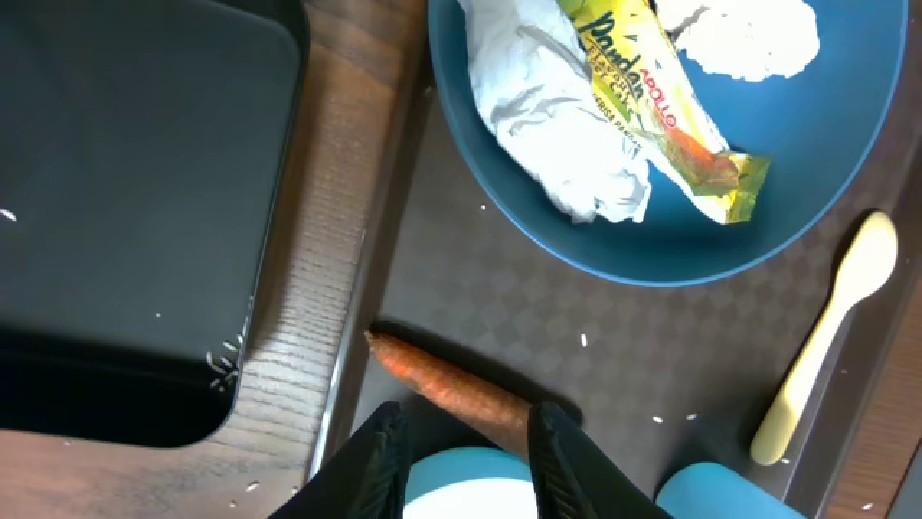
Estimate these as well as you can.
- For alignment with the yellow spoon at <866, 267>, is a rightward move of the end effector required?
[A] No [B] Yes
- B
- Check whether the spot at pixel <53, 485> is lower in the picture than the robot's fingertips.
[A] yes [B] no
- A
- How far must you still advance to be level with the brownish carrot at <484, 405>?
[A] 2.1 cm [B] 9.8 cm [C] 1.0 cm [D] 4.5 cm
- B
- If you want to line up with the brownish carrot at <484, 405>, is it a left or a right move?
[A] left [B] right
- B
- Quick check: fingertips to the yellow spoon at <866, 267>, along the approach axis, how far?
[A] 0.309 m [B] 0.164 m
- B
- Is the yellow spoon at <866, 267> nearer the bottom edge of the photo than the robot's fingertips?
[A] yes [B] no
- B
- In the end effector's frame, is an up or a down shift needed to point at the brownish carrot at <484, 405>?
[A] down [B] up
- A
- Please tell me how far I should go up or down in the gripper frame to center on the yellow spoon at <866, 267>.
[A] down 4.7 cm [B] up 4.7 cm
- A
